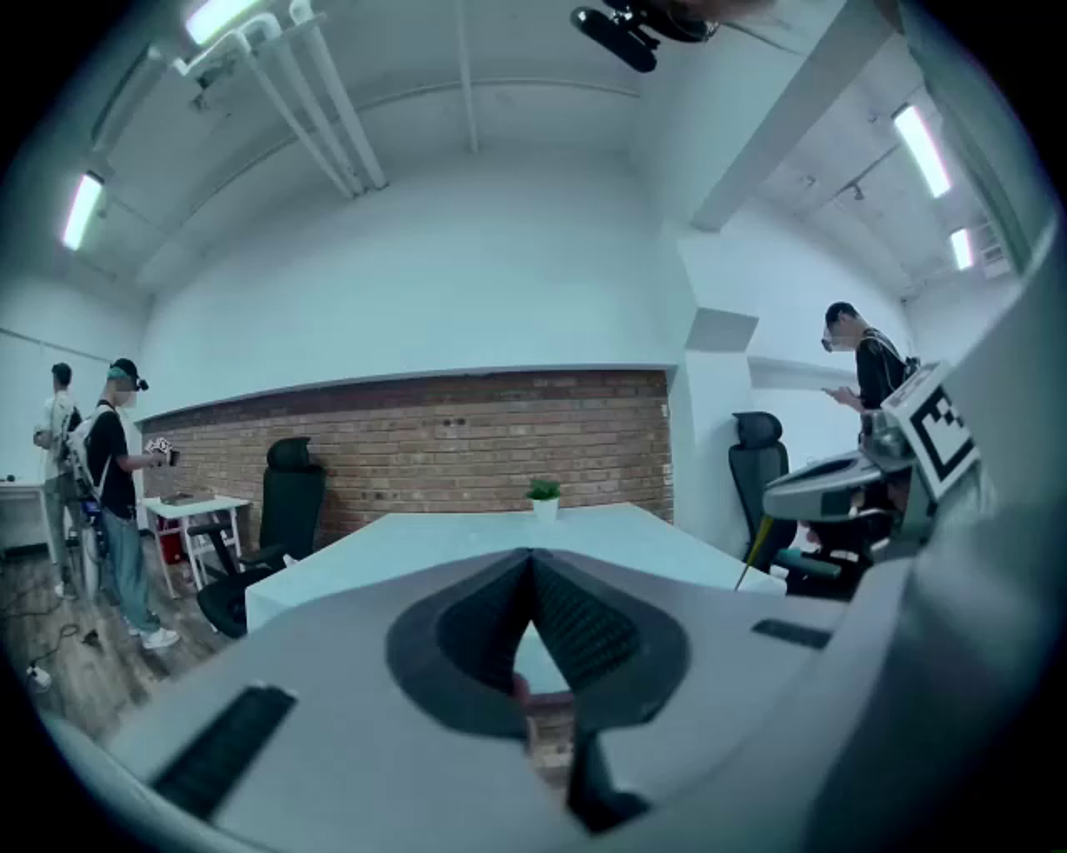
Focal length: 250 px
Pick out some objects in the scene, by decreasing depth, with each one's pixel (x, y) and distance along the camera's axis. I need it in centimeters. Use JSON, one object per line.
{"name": "potted green plant", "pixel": [544, 495], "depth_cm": 97.6}
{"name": "small white table", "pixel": [395, 545], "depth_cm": 72.4}

